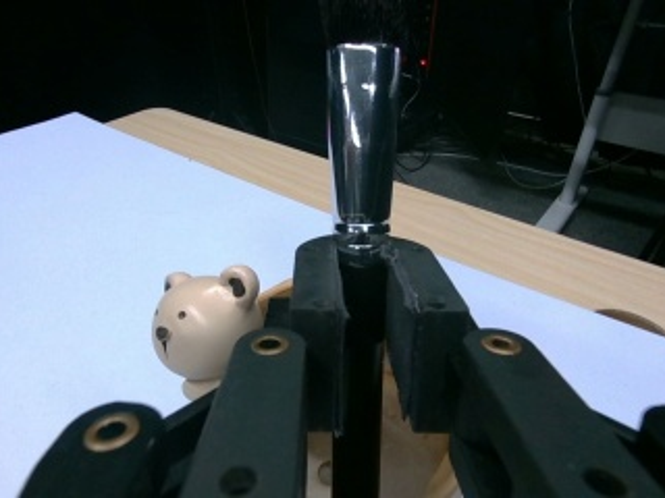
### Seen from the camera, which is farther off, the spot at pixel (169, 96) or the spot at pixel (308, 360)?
spot at pixel (169, 96)

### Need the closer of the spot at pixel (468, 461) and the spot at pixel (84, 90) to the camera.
spot at pixel (468, 461)

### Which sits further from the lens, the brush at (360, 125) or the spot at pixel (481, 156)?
spot at pixel (481, 156)

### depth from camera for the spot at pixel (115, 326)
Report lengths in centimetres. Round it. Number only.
23

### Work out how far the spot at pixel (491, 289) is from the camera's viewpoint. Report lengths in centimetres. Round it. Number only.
25

